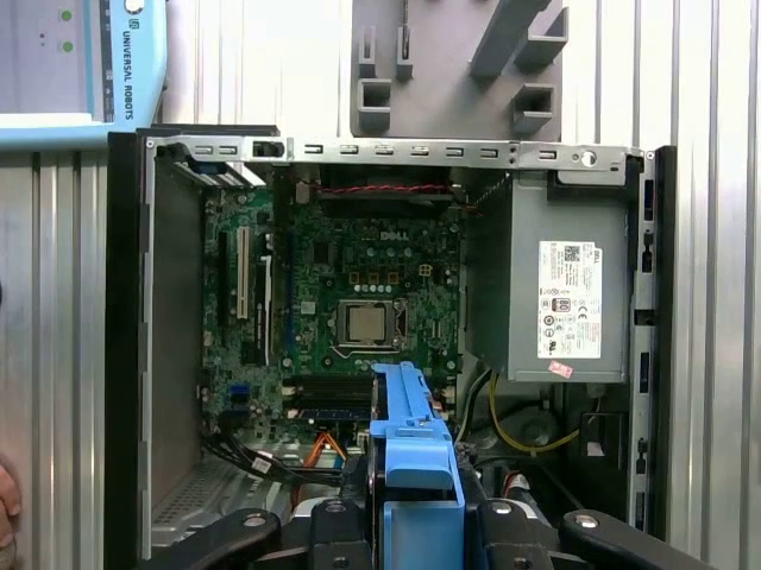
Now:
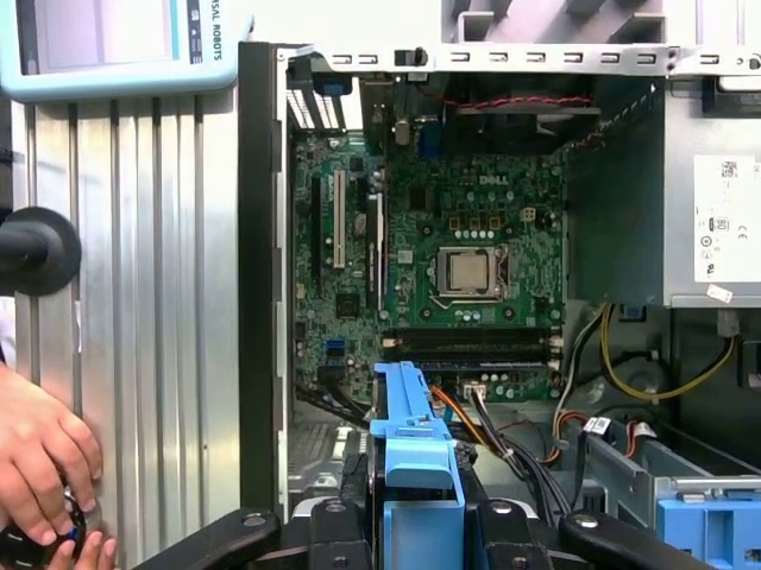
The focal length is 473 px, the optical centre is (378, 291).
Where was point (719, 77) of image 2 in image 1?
[557, 171]
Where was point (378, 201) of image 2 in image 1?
[267, 263]
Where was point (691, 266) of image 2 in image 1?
[534, 343]
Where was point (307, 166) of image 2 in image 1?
[216, 220]
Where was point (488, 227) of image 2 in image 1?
[386, 281]
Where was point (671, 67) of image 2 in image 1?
[512, 160]
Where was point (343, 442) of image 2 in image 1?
[235, 488]
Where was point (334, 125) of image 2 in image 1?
[239, 183]
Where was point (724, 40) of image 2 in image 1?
[619, 106]
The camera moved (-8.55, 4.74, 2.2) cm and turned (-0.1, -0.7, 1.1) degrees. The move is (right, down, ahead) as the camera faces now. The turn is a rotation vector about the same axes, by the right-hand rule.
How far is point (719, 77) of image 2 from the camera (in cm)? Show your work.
Match in image 1: (557, 171)
Lens distortion: small
With the camera's turn undone = (557, 171) rotated by (0.1, 0.7, -1.1) degrees = (561, 166)
Parallax in x = 561 - 719 = -158 px
Pixels from centre = 561 - 378 = 183 px
Depth = (focal length · move right - pixels from centre · move ahead) / parallax = (473 · (-8.55) - 183 · 2.2) / (-158) = (-4044.15 - 402.6) / (-158) = -4446.75 / (-158) = 28.1 cm
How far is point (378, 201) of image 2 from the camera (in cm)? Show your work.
Match in image 1: (267, 263)
Lens distortion: small
With the camera's turn undone = (267, 263) rotated by (0.1, 0.7, -1.1) degrees = (273, 264)
Parallax in x = 273 - 378 = -105 px
Pixels from centre = 273 - 378 = -105 px
Depth = (focal length · move right - pixels from centre · move ahead) / parallax = (473 · (-8.55) - (-105) · 2.2) / (-105) = (-4044.15 - (-231)) / (-105) = -3813.15 / (-105) = 36.3 cm
